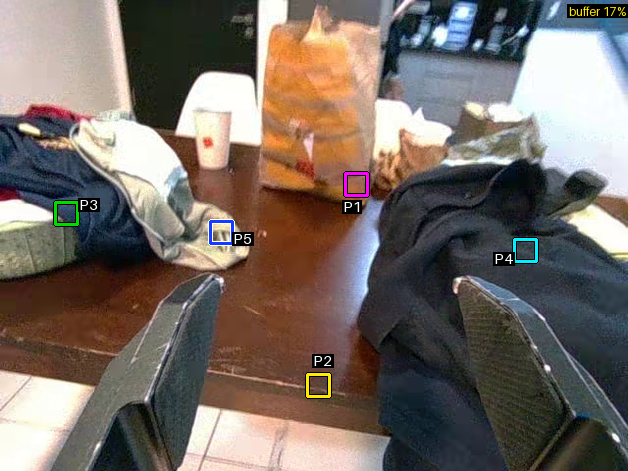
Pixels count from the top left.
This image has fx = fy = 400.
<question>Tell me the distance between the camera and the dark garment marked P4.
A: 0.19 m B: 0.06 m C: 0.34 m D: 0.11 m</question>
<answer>C</answer>
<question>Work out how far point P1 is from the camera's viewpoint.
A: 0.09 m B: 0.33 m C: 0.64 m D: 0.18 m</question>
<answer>C</answer>
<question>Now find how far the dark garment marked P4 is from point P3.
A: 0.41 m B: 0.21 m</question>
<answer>A</answer>
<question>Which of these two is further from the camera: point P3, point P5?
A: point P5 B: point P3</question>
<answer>A</answer>
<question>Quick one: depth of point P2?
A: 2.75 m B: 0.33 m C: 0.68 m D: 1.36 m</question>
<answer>B</answer>
